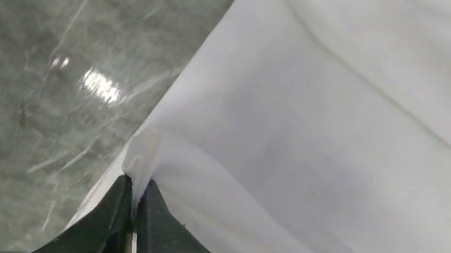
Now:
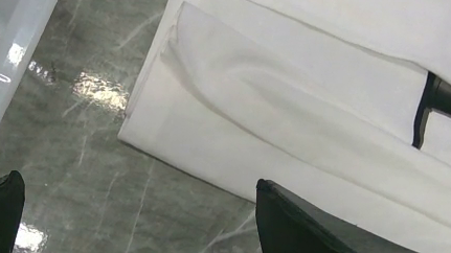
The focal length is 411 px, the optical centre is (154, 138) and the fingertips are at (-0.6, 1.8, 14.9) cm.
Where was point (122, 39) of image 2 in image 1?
[126, 92]
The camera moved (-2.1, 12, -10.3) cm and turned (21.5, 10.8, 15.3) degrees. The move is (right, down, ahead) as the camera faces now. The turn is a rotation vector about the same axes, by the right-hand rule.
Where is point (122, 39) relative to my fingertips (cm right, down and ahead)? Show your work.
In image 1: (126, 92)
Lens distortion: small
Corrected for the turn = (126, 92) rotated by (-21.5, -10.8, -15.3) degrees = (53, 270)
Parallax in y = 270 - 39 = 231 px
Pixels from centre = 270 - 138 = 132 px
Depth = (focal length × move down - pixels from centre × move ahead) / parallax = (411 × 12 - 132 × (-10.3)) / 231 = (4932 - (-1359.6)) / 231 = 6291.6 / 231 = 27.2 cm
Right of the camera = (x - centre x) × depth / focal length = (122 - 154) × 27.2 / 411 = -2.1 cm
Down from the camera = (y - centre y) × depth / focal length = (39 - 138) × 27.2 / 411 = -6.6 cm
Offset = (right, down, depth) - fingertips = (-2.1, -6.6, 27.2) - (-0.6, 1.8, 14.9) = (-1.5, -8.4, 12.3) cm
Is that point where the fingertips would close? no
